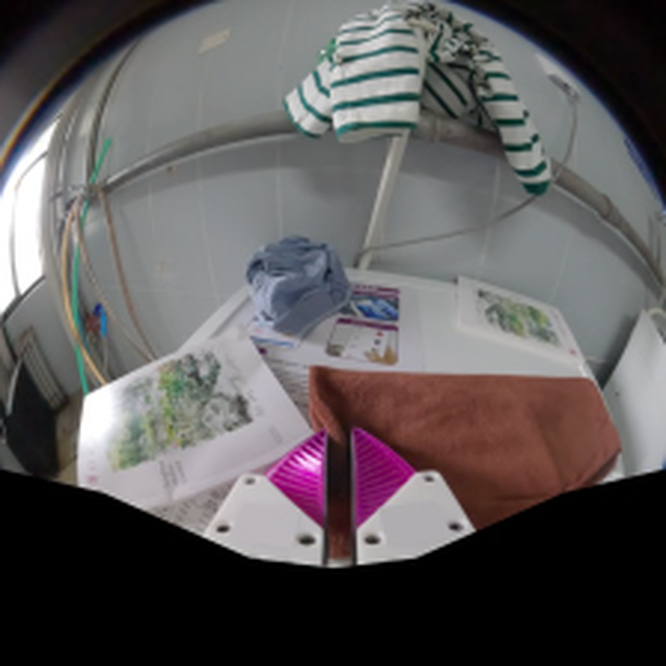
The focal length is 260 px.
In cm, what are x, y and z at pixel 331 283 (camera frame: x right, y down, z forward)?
(-0.3, -7.0, 37.2)

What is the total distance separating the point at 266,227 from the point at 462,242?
15.13 inches

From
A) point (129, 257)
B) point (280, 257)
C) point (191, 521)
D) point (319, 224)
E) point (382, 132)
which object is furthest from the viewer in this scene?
point (129, 257)

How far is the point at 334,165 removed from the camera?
392mm

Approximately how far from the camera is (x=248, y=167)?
1.386ft

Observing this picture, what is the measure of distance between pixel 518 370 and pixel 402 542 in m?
0.290

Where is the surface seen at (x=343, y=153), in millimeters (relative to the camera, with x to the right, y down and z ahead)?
(17, -313, 376)

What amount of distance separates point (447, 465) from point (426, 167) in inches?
16.95

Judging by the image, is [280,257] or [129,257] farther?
[129,257]

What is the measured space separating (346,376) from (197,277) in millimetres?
551

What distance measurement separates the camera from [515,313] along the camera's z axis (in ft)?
1.135

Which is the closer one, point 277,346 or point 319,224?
point 277,346

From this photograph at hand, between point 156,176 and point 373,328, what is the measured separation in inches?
26.04

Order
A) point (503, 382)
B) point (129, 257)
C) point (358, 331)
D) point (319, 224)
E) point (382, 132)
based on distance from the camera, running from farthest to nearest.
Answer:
point (129, 257), point (319, 224), point (358, 331), point (503, 382), point (382, 132)

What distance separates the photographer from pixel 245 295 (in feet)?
1.237

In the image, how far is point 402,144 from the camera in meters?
0.251

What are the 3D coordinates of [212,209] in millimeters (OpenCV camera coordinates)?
(-270, -274, 489)

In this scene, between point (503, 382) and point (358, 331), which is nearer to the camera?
point (503, 382)

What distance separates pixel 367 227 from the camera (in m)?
0.447

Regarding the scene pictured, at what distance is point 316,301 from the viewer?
0.329 m

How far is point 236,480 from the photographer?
0.156m

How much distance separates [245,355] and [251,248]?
0.348 m

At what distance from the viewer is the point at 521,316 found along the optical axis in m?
0.340
